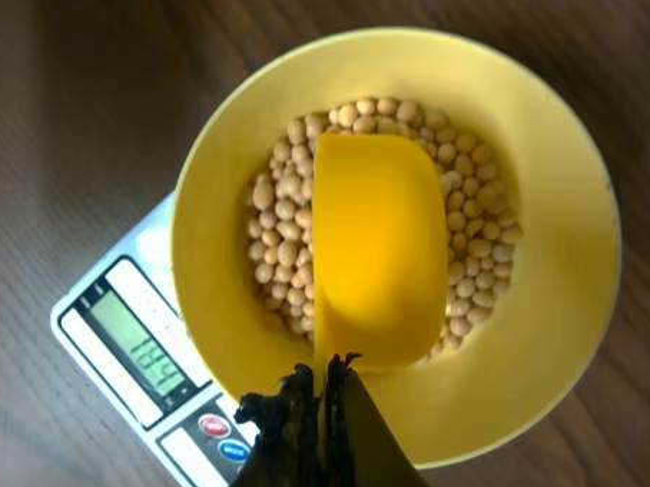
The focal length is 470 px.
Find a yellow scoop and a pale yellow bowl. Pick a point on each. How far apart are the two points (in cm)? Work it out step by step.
Yellow scoop: pixel (380, 214), depth ≈ 12.0 cm
Pale yellow bowl: pixel (460, 403), depth ≈ 14.4 cm
Gap in the image plane ≈ 6.4 cm
Depth gap = 14.4 - 12.0 = 2.4 cm
Distance = sqrt(gap in the image plane^2 + depth gap^2) = sqrt(6.4^2 + 2.4^2) = 6.8 cm
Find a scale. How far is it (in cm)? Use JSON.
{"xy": [119, 330], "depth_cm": 20.9}
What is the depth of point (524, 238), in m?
0.15
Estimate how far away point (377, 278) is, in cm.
11.7
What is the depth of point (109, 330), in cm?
21.0
